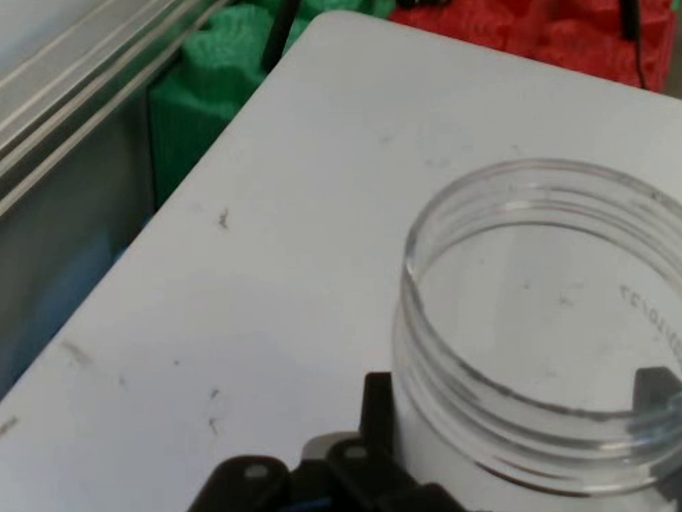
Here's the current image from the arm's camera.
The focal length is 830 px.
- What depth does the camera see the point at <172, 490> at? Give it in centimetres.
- 38.4 cm
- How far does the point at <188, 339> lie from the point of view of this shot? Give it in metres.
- 0.448 m
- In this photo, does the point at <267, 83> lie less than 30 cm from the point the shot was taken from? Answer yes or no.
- no
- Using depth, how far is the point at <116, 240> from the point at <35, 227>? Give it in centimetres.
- 18.6 cm
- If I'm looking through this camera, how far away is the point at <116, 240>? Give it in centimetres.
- 97.9 cm
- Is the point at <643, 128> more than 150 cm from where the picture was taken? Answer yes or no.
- no
